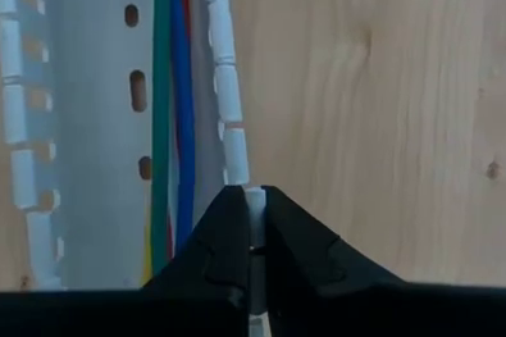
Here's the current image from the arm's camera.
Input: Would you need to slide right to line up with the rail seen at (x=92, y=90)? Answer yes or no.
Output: No
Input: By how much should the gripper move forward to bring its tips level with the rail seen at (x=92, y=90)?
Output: 1.6 inches
